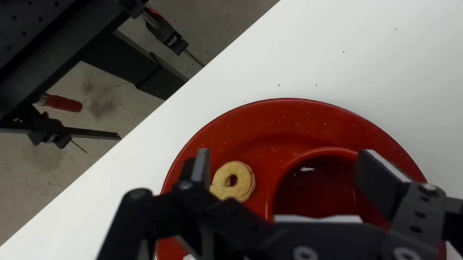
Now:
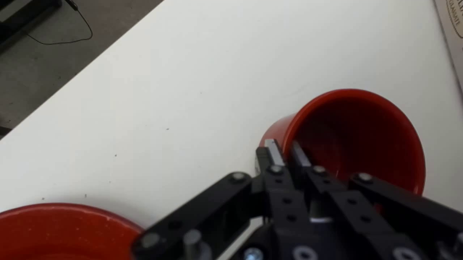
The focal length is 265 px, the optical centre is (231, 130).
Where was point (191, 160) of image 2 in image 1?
[418, 57]
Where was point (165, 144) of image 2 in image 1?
[392, 42]
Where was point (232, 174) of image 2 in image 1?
on the gripper
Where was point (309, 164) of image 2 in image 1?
on the gripper
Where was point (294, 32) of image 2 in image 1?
out of view
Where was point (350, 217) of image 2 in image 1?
on the gripper
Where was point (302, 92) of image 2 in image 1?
out of view
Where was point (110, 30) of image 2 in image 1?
out of view
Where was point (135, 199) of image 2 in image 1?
[361, 89]
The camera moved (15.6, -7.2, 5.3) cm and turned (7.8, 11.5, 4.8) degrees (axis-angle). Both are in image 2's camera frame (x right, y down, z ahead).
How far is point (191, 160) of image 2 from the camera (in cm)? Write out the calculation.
In image 1: (418, 57)
Lens distortion: small
Corrected for the turn = (418, 57) rotated by (-7.8, -11.5, -4.8) degrees = (339, 89)
Parallax in x = 339 - 191 = 148 px
Pixels from centre = 339 - 231 = 108 px
Depth = (focal length * move right - pixels from centre * move ahead) / parallax = (265 * 15.6 - 108 * 5.3) / 148 = (4134 - 572.4) / 148 = 3561.6 / 148 = 24.1 cm
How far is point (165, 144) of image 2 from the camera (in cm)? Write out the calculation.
In image 1: (392, 42)
Lens distortion: small
Corrected for the turn = (392, 42) rotated by (-7.8, -11.5, -4.8) degrees = (317, 77)
Parallax in x = 317 - 165 = 152 px
Pixels from centre = 317 - 231 = 86 px
Depth = (focal length * move right - pixels from centre * move ahead) / parallax = (265 * 15.6 - 86 * 5.3) / 152 = (4134 - 455.8) / 152 = 3678.2 / 152 = 24.2 cm
